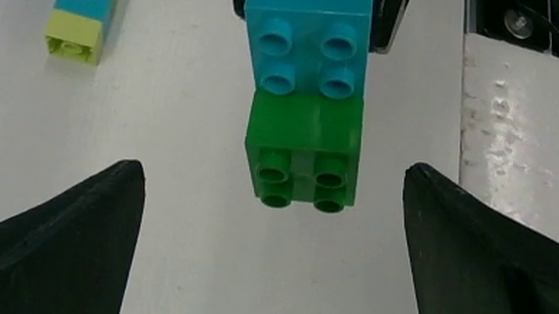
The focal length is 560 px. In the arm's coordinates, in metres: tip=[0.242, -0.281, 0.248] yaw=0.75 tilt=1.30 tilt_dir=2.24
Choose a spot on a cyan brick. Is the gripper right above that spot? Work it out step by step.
Cyan brick: at (306, 9)
Going straight down, the gripper lands at: (268, 175)
Gap right in the image: about 0.000 m
Gap up in the image: about 0.033 m
Image right, in the arm's axes = (cos(yaw), sin(yaw)) = (cos(0.75), sin(0.75)) = (0.732, 0.682)
Image up, in the arm's axes = (-sin(yaw), cos(yaw)) = (-0.682, 0.732)
Move = gap right * image right + gap up * image up = 0.000 * (0.732, 0.682) + 0.033 * (-0.682, 0.732) = (-0.023, 0.024) m
Target = tip + move = (0.242, -0.281) + (-0.023, 0.024) = (0.219, -0.257) m
Distance to move = sqrt((-0.023)^2 + 0.024^2) = 0.033 m
Lined up (within 0.02 m)? 0.033 >= 0.02, so no
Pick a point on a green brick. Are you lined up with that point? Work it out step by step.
Green brick: at (303, 144)
Going straight down, the gripper lands at: (268, 175)
Gap right in the image: about 0.007 m
Gap up in the image: about 0.006 m
Image right, in the arm's axes = (cos(yaw), sin(yaw)) = (cos(0.75), sin(0.75)) = (0.732, 0.682)
Image up, in the arm's axes = (-sin(yaw), cos(yaw)) = (-0.682, 0.732)
Move = gap right * image right + gap up * image up = 0.007 * (0.732, 0.682) + 0.006 * (-0.682, 0.732) = (0.001, 0.009) m
Target = tip + move = (0.242, -0.281) + (0.001, 0.009) = (0.243, -0.272) m
Distance to move = sqrt(0.001^2 + 0.009^2) = 0.009 m
Lined up (within 0.02 m)? 0.009 < 0.02, so yes
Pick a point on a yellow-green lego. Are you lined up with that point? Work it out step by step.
Yellow-green lego: at (73, 36)
Going straight down, the gripper lands at: (268, 175)
Gap right in the image: about -0.081 m
Gap up in the image: about 0.136 m
Image right, in the arm's axes = (cos(yaw), sin(yaw)) = (cos(0.75), sin(0.75)) = (0.732, 0.682)
Image up, in the arm's axes = (-sin(yaw), cos(yaw)) = (-0.682, 0.732)
Move = gap right * image right + gap up * image up = -0.081 * (0.732, 0.682) + 0.136 * (-0.682, 0.732) = (-0.152, 0.044) m
Target = tip + move = (0.242, -0.281) + (-0.152, 0.044) = (0.090, -0.237) m
Distance to move = sqrt((-0.152)^2 + 0.044^2) = 0.158 m
Lined up (within 0.02 m)? 0.158 >= 0.02, so no
